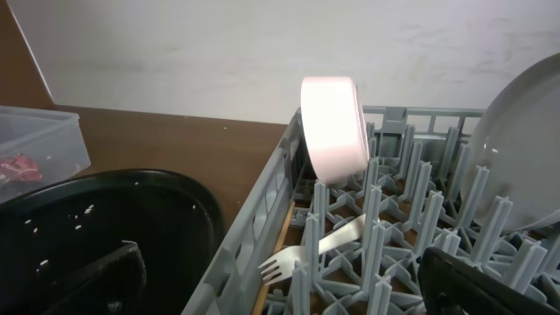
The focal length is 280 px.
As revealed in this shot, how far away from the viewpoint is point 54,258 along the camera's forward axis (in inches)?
13.02

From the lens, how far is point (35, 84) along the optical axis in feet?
2.87

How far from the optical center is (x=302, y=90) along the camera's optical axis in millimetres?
269

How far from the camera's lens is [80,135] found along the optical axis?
477mm

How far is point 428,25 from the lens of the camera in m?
0.49

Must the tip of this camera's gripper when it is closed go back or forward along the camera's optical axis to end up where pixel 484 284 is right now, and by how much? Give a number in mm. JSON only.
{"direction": "back", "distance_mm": 28}

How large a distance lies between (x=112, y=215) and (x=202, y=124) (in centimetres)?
34.1

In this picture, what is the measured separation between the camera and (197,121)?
28.25 inches

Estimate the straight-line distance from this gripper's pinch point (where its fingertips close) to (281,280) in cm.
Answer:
19.5

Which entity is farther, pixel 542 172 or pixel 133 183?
pixel 133 183

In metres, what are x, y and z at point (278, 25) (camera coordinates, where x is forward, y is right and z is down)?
(0.573, 0.003, -0.265)

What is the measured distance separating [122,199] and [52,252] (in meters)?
0.11

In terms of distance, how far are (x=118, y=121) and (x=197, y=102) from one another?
22.2cm

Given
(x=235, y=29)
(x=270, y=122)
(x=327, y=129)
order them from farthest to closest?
(x=270, y=122), (x=235, y=29), (x=327, y=129)

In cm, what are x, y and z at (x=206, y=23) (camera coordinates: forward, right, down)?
(62.1, -15.7, -29.4)

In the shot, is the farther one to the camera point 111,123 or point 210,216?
point 111,123

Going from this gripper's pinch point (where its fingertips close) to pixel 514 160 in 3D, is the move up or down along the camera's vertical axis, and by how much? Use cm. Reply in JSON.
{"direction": "up", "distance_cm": 3.1}

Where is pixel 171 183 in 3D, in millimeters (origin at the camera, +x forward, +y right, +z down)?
(435, -162, 41)

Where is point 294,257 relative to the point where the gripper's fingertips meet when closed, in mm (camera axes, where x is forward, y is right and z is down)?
(169, 16, 59)

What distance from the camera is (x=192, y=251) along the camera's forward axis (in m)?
0.33

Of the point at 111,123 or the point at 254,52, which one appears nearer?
the point at 254,52

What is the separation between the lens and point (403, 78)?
0.54 m

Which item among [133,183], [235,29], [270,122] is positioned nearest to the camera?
[133,183]

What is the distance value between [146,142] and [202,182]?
23.6cm

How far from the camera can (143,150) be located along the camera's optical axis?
0.58 metres

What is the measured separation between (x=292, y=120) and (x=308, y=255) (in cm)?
21.1

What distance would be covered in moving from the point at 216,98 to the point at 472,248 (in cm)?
59.1
